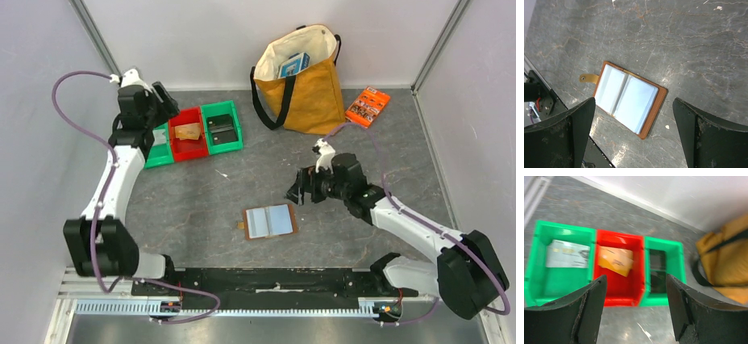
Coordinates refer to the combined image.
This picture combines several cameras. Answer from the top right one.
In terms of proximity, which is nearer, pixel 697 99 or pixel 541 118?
pixel 697 99

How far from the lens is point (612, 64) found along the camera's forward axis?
0.969ft

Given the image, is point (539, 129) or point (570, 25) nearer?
point (539, 129)

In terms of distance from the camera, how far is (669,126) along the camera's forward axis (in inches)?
9.28

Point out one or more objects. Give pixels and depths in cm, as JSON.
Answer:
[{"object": "card holder", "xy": [629, 99], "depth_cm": 26.8}]

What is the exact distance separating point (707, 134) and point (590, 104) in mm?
103

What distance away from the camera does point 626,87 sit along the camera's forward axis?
272 mm

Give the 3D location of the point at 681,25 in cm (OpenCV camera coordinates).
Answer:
(7.8, -9.9, 23.0)

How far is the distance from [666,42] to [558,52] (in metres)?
0.344

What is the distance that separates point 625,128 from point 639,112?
55 mm

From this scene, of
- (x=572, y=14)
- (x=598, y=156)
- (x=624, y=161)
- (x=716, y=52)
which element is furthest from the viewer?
(x=572, y=14)

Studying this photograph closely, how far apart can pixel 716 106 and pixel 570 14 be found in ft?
1.421

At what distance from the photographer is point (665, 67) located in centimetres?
24.3

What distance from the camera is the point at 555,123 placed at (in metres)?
0.081

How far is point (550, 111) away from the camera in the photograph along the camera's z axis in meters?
0.415

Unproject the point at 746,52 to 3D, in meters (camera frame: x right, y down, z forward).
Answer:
(0.151, -0.043, 0.184)

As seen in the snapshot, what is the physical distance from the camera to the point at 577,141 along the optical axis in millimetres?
103

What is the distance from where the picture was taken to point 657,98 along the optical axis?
241mm
